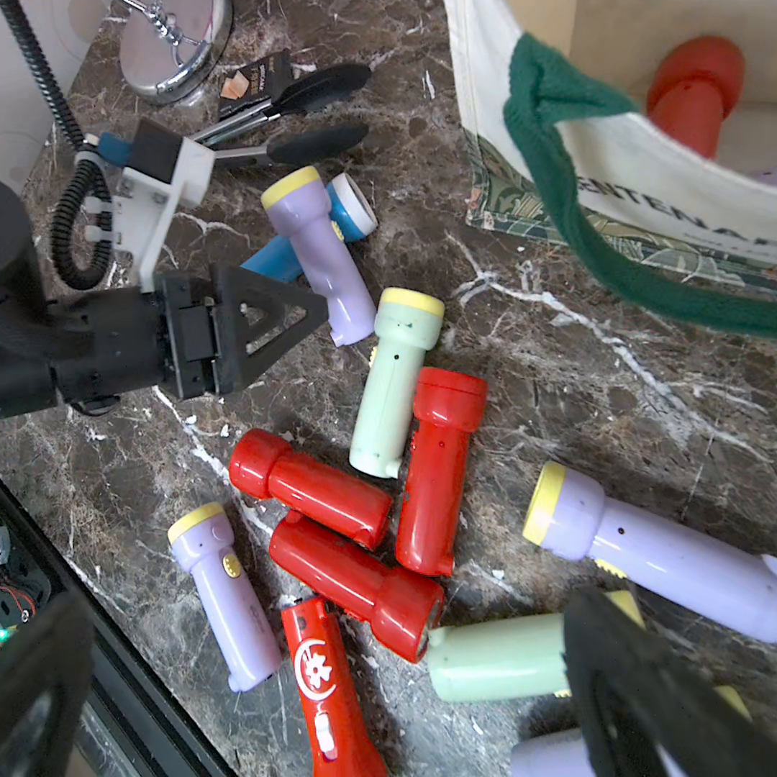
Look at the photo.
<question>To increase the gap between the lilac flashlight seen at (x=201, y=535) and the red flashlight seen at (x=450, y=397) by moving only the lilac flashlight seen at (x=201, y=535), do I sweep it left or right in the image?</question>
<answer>left</answer>
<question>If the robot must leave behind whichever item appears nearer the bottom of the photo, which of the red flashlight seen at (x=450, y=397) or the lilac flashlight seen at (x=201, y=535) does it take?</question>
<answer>the red flashlight</answer>
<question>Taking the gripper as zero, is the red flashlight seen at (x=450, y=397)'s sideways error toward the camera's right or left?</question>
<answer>right</answer>
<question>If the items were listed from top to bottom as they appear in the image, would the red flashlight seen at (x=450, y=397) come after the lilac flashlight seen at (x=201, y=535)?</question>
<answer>no</answer>
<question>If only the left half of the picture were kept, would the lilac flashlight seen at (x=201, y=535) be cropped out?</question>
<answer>no</answer>
